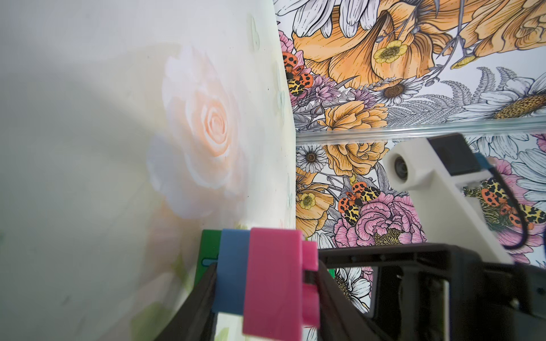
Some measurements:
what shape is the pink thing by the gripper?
it's a boxy, rectangular block shape.
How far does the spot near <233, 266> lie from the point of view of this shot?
That's 80 millimetres.
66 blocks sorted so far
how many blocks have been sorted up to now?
66 blocks have been sorted so far.
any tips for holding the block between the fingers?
keep a steady, even grip on its sides so it doesn't twist or slip out.
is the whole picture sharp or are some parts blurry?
some parts are blurry, like the pale rose surface, while the flower pattern on the right looks sharper.
